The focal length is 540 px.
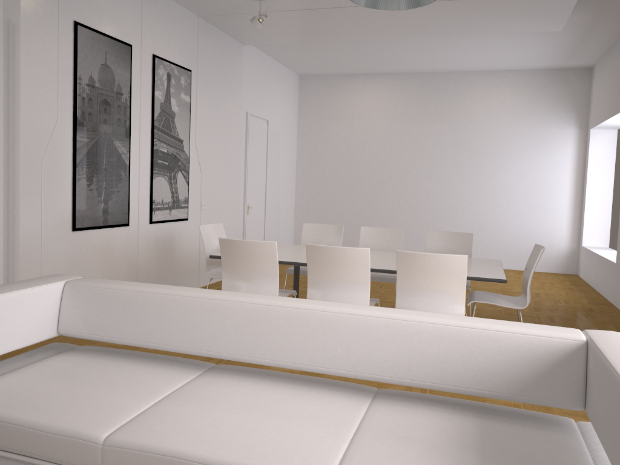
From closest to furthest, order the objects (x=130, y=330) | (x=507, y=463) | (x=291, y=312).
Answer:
(x=507, y=463), (x=291, y=312), (x=130, y=330)

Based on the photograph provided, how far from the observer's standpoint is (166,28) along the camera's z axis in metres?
5.82

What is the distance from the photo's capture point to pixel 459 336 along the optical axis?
78.7 inches

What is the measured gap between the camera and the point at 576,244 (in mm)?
9208

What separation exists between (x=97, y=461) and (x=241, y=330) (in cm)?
73

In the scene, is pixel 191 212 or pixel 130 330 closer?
pixel 130 330

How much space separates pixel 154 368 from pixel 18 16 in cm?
311

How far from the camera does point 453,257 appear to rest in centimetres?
357

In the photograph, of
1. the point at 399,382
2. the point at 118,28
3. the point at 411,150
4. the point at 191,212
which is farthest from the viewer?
the point at 411,150

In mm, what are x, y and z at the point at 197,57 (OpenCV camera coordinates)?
(-1359, -1968, 6463)

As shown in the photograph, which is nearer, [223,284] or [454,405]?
[454,405]

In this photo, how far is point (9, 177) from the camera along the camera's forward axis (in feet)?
13.5

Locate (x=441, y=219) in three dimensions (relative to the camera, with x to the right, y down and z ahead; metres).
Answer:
(2.42, -0.03, 9.86)

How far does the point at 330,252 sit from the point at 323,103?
7.06 meters

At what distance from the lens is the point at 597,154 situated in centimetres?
884

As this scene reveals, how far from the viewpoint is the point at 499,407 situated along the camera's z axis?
207 centimetres

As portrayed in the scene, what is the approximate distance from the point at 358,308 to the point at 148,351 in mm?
2607

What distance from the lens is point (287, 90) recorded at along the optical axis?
9.97 m

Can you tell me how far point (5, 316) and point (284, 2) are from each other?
15.2 ft

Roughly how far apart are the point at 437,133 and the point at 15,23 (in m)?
7.35

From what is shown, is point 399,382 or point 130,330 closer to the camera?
point 399,382

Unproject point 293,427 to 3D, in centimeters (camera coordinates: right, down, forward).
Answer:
(-6, 70, 181)

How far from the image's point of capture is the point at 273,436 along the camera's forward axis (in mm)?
1744
